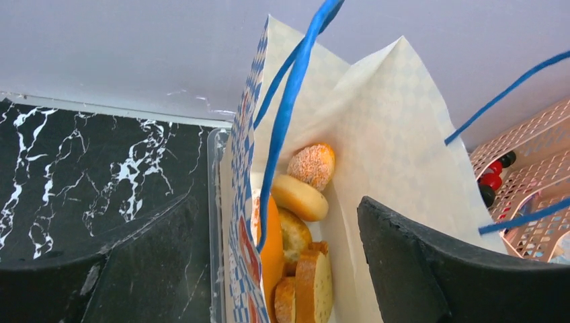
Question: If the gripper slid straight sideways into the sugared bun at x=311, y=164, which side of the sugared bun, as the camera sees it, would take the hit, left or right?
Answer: left

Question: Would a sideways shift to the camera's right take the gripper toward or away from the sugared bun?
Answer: toward

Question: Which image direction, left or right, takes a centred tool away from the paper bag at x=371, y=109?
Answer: left

